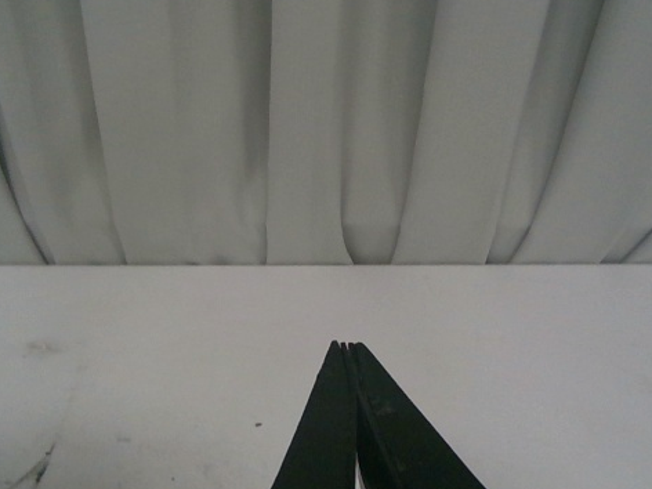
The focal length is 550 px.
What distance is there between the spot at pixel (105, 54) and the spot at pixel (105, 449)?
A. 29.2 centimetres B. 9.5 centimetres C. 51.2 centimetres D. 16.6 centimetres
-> A
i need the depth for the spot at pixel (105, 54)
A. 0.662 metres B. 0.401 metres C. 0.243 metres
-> B
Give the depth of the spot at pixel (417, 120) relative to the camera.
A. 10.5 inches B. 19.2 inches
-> B
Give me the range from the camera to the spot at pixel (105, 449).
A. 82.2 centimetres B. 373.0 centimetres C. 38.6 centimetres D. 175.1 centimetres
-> C
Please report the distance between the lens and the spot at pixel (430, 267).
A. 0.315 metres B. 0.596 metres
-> B
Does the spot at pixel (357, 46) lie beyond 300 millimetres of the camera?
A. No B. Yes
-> B
